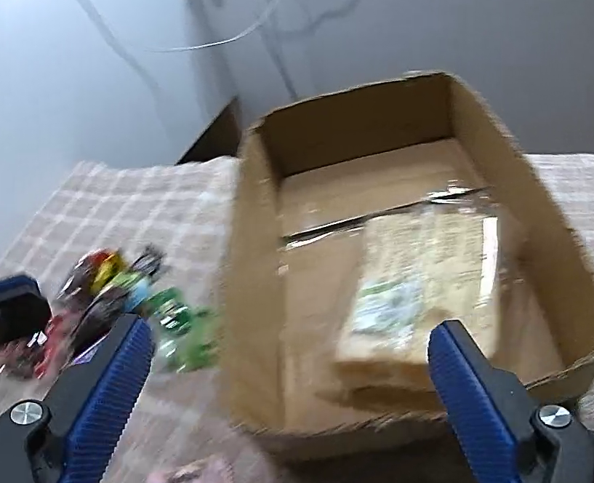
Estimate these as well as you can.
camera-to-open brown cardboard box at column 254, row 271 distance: 0.265 metres
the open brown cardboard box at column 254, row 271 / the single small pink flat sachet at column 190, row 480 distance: 0.128 metres
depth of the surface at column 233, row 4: 0.715 metres
